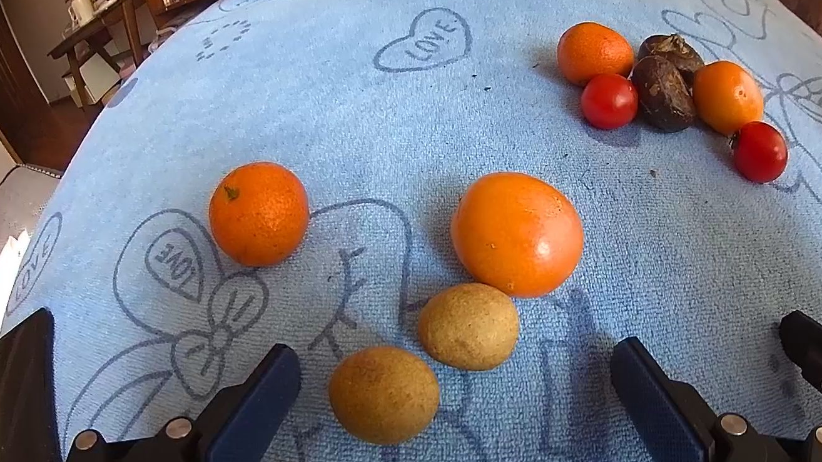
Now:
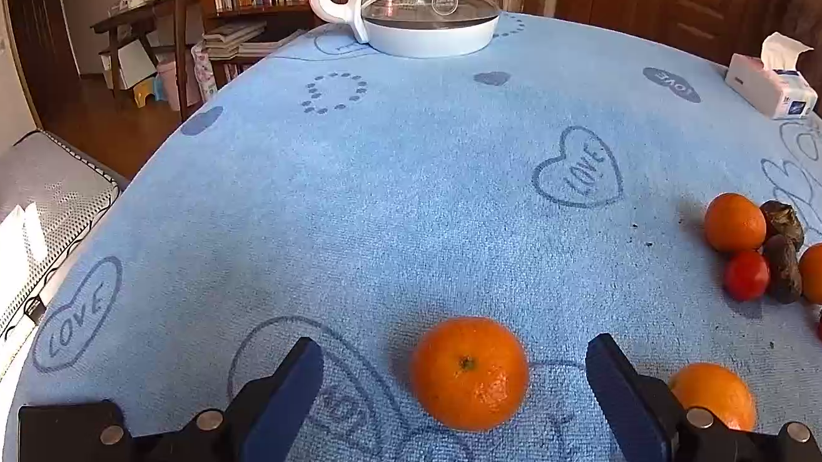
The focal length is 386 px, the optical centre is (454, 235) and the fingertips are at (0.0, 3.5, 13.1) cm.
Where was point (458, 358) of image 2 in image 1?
[226, 191]
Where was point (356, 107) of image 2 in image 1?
[237, 44]
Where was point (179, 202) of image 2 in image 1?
[101, 157]
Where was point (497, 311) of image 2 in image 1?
[311, 168]
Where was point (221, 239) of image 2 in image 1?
[125, 172]
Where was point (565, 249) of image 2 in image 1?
[389, 106]
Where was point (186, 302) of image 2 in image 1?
[98, 223]
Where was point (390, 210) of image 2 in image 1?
[244, 113]
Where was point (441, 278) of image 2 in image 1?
[271, 152]
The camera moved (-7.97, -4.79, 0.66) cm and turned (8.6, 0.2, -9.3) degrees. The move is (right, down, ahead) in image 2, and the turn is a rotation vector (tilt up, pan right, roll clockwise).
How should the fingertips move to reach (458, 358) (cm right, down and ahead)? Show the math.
In image 1: (226, 191)
Lens distortion: too large to triangulate
Depth ≈ 11.3 cm
Right of the camera = (x − centre x) × depth ÷ focal length = (458 − 454) × 11.3 ÷ 386 = 0.1 cm
Down from the camera = (y − centre y) × depth ÷ focal length = (358 − 235) × 11.3 ÷ 386 = 3.6 cm
From the fingertips = (right, down, depth) − fingertips = (0.1, 3.6, 11.3) − (0.0, 3.5, 13.1) = (0.1, 0.1, -1.8) cm
Is that point where the fingertips would close? yes
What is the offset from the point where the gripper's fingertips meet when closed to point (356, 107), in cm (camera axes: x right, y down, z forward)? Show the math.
In image 1: (237, 44)
Lens distortion: too large to triangulate
Depth ≈ 25.8 cm
Right of the camera ≈ -6.9 cm
Down from the camera ≈ -9.1 cm
From the fingertips = (right, down, depth) − fingertips = (-6.9, -9.1, 25.8) − (0.0, 3.5, 13.1) = (-6.9, -12.6, 12.7) cm
Is that point where the fingertips would close? no
